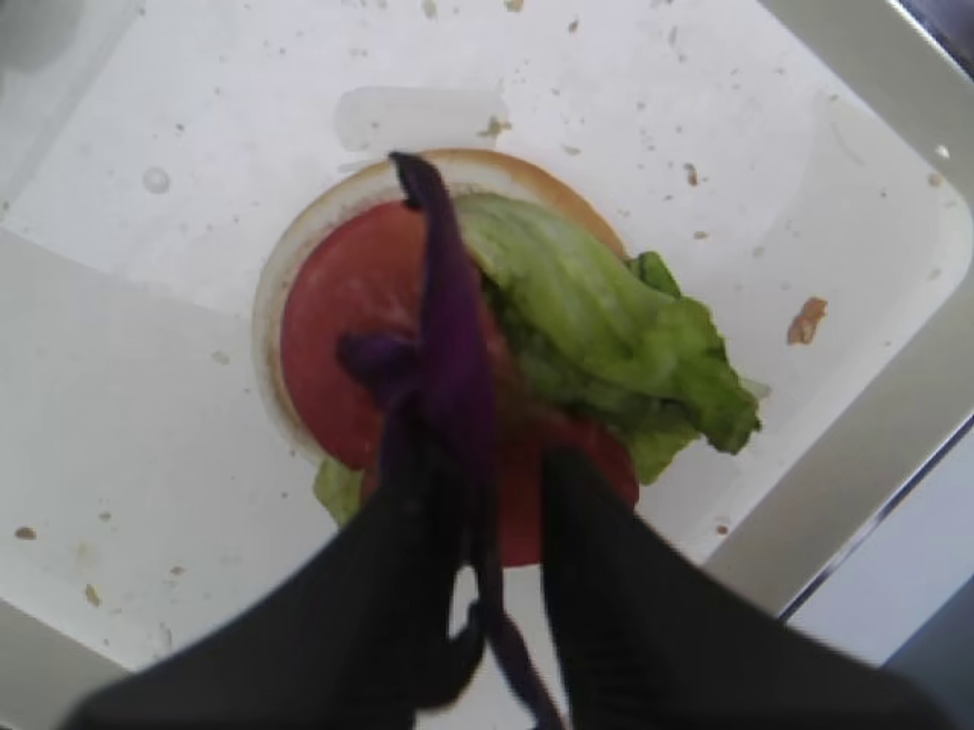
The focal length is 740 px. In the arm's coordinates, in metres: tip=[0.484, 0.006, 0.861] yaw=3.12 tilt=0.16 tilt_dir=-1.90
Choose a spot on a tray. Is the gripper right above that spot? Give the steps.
Tray: pixel (139, 288)
Going straight down, the gripper lands at: (486, 443)
Gap right in the picture ≈ -0.080 m
Gap up in the picture ≈ 0.025 m
Picture right, in the arm's axes = (cos(yaw), sin(yaw)) = (cos(3.12), sin(3.12)) = (-1.000, 0.022)
Picture up, in the arm's axes = (-sin(yaw), cos(yaw)) = (-0.022, -1.000)
Move = gap right × picture right + gap up × picture up = -0.080 × (-1.000, 0.022) + 0.025 × (-0.022, -1.000) = (0.079, -0.027) m
Goal = tip + move = (0.484, 0.006) + (0.079, -0.027) = (0.563, -0.021) m
Length of the move = √(0.079² + (-0.027)²) = 0.083 m
Lined up (within 0.02 m)? 0.083 ≥ 0.02, so no
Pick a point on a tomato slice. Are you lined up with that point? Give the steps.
Tomato slice: pixel (331, 321)
Going straight down, the gripper lands at: (486, 443)
Gap right in the picture ≈ -0.031 m
Gap up in the picture ≈ 0.022 m
Picture right, in the arm's axes = (cos(yaw), sin(yaw)) = (cos(3.12), sin(3.12)) = (-1.000, 0.022)
Picture up, in the arm's axes = (-sin(yaw), cos(yaw)) = (-0.022, -1.000)
Move = gap right × picture right + gap up × picture up = -0.031 × (-1.000, 0.022) + 0.022 × (-0.022, -1.000) = (0.031, -0.023) m
Goal = tip + move = (0.484, 0.006) + (0.031, -0.023) = (0.515, -0.017) m
Length of the move = √(0.031² + (-0.023)²) = 0.039 m
Lined up (within 0.02 m)? 0.039 ≥ 0.02, so no
